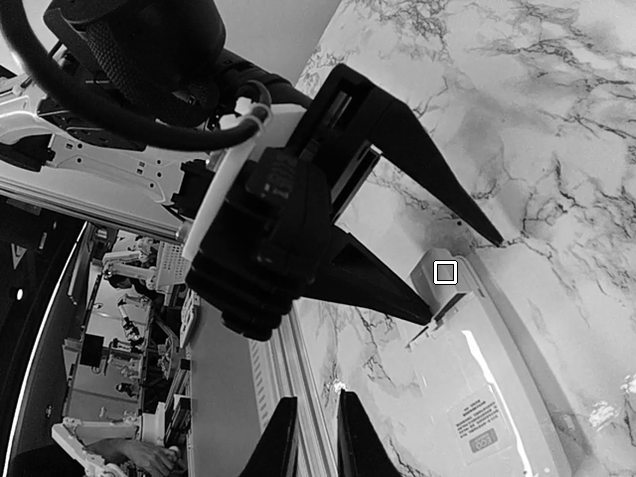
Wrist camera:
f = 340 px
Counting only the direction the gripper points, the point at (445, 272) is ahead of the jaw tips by 0.081 metres.
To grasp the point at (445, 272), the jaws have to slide right.
